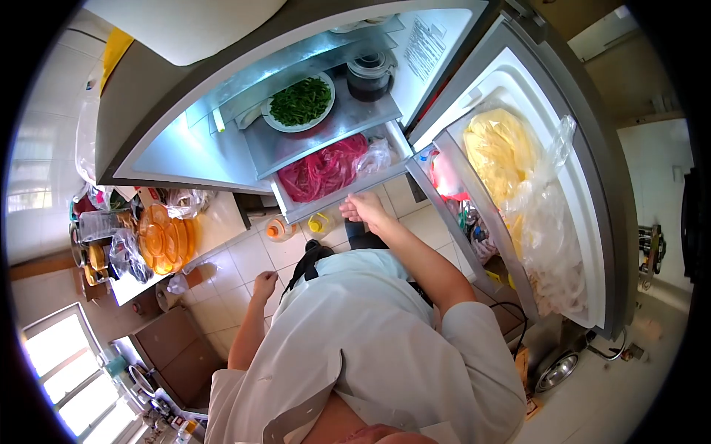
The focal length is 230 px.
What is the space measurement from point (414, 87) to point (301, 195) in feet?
1.476

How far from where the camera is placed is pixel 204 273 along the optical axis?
1.632 metres

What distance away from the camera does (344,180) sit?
69.0 cm

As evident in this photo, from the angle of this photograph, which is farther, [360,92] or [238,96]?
[360,92]

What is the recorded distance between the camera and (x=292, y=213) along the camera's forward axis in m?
0.622

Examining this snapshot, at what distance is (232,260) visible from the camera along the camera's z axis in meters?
1.574

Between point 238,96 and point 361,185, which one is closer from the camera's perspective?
point 238,96

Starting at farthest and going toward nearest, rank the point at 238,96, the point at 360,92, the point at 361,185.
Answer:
the point at 361,185, the point at 360,92, the point at 238,96

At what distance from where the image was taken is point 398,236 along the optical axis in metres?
0.486

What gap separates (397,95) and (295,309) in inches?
22.12

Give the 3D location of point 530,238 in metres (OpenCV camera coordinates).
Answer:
(0.228, 0.012, 0.223)

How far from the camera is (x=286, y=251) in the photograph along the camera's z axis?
153.3 centimetres

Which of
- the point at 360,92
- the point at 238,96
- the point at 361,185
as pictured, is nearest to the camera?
the point at 238,96

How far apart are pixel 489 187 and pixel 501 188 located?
0.017 metres

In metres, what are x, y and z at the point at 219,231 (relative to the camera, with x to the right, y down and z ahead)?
(-0.454, 0.009, 0.685)

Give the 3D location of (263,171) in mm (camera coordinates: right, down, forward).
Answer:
(-255, -165, 609)

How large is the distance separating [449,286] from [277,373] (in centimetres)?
33.4

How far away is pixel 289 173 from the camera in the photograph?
25.53 inches

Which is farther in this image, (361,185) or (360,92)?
(361,185)

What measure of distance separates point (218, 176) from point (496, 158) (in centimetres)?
50.7

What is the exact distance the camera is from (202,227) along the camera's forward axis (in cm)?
70.3

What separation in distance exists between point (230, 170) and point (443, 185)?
489mm

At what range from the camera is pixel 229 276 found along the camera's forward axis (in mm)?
1608
